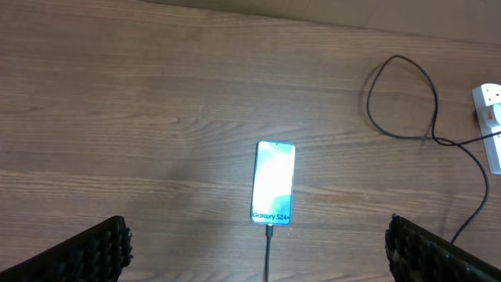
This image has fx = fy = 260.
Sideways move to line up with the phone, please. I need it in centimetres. Right by 4.5 cm.
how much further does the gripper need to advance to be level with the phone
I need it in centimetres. 34.7 cm.
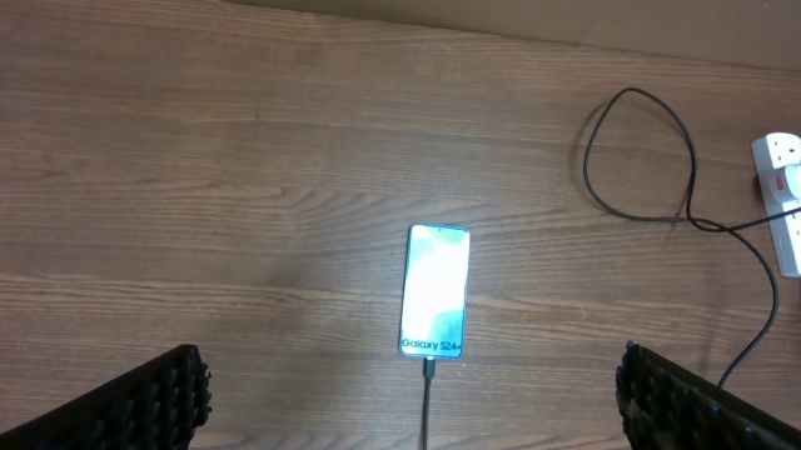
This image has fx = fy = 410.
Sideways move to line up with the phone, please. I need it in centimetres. Right by 4.0 cm.
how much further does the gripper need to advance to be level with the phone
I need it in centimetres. 34.1 cm.
